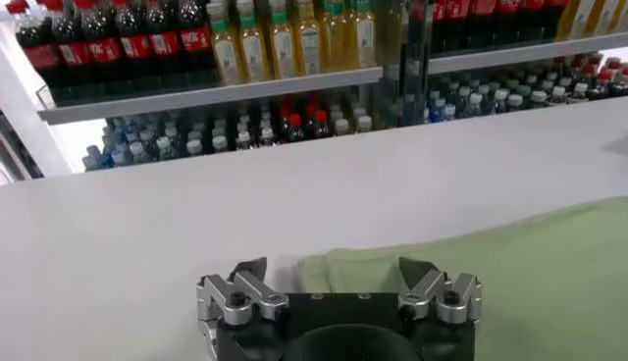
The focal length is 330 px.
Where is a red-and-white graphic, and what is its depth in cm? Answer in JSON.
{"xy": [105, 49], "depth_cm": 78.0}
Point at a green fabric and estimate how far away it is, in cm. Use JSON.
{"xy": [548, 262], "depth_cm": 22.5}
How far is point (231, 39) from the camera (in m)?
0.815
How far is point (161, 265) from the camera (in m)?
0.252
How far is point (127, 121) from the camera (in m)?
1.109
